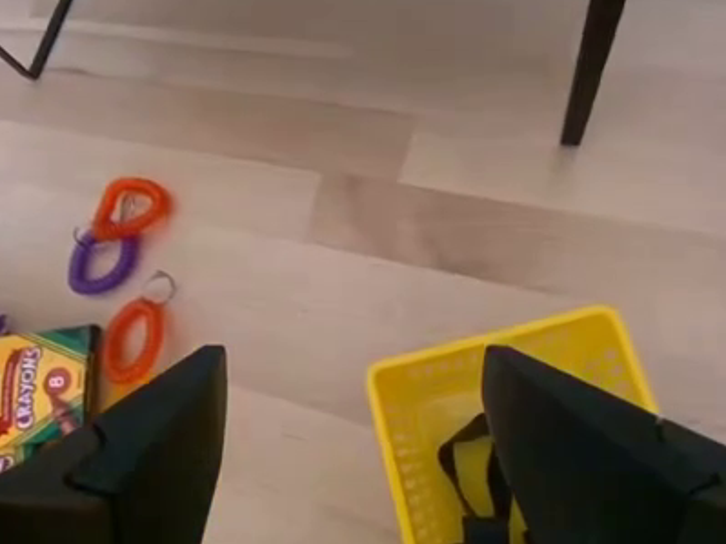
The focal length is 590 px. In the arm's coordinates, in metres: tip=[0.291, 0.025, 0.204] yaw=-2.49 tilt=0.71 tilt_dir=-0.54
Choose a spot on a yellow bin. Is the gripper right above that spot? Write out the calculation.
Yellow bin: pixel (428, 441)
Going straight down, the gripper lands at: (454, 419)
Gap right in the picture ≈ -0.013 m
Gap up in the picture ≈ -0.011 m
Picture right, in the arm's axes = (cos(yaw), sin(yaw)) = (cos(-2.49), sin(-2.49)) = (-0.795, -0.606)
Picture up, in the arm's axes = (-sin(yaw), cos(yaw)) = (0.606, -0.795)
Move = gap right × picture right + gap up × picture up = -0.013 × (-0.795, -0.606) + (-0.011) × (0.606, -0.795) = (0.004, 0.017) m
Goal = tip + move = (0.291, 0.025) + (0.004, 0.017) = (0.295, 0.042) m
Length of the move = √(0.004² + 0.017²) = 0.017 m
Lined up (within 0.02 m)? 0.017 < 0.02, so yes
